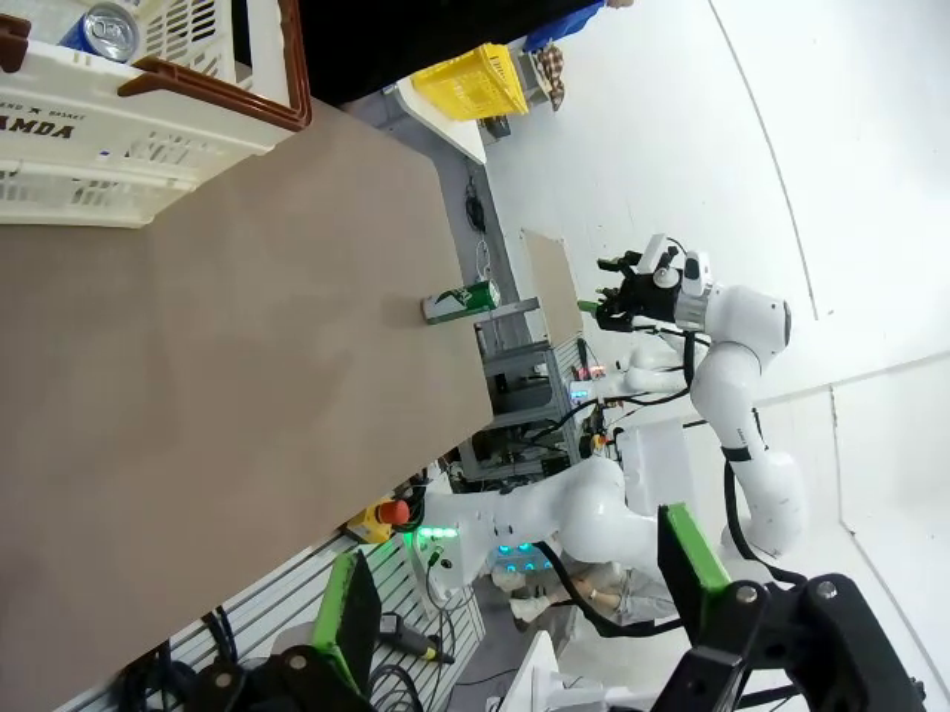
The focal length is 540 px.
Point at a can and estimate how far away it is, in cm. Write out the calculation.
Location: (480, 297)
Endpoints: (424, 311), (498, 292)
Apparent span = sqrt((498 - 424)^2 + (311 - 292)^2) = 76 px
Actual span: about 13.8 cm
Depth = focal length * actual span / apparent span = 540 * 13.8 / 76 = 98.1 cm
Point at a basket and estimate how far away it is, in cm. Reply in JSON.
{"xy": [477, 85], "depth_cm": 115.5}
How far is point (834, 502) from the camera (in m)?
3.619
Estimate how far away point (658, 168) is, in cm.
402.9
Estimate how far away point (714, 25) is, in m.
3.583
